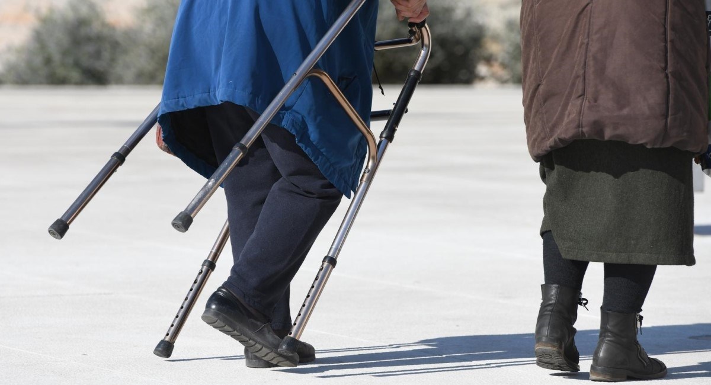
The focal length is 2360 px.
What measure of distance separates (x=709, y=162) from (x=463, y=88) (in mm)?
52155

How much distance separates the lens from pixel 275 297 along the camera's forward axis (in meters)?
7.74

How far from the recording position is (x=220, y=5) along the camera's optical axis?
7.71 metres

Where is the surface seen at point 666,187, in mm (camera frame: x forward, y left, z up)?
(7555, -994, 16)

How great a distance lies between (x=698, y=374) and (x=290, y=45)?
1.87 meters

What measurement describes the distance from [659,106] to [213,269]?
6.14ft

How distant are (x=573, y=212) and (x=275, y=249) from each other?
1.00 metres

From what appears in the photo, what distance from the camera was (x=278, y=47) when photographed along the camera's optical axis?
759cm

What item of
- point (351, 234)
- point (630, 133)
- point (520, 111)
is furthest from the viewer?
point (520, 111)

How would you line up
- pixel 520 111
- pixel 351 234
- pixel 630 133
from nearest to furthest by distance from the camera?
pixel 630 133
pixel 351 234
pixel 520 111

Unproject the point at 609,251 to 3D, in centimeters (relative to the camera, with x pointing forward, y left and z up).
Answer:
(763, -82, -19)

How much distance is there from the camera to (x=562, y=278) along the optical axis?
8062 millimetres

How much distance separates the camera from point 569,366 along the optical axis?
795cm

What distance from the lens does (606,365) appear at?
305 inches

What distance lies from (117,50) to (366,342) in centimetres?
5941

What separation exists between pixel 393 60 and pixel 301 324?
5813 centimetres

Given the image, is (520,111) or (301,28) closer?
(301,28)

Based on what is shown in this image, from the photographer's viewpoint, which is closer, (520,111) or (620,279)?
(620,279)

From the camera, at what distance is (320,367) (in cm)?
822

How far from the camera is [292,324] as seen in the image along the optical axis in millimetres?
8016

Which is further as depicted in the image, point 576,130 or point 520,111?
point 520,111

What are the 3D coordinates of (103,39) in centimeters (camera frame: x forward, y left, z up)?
(6762, 720, 438)

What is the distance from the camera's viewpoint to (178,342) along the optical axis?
8.98 meters
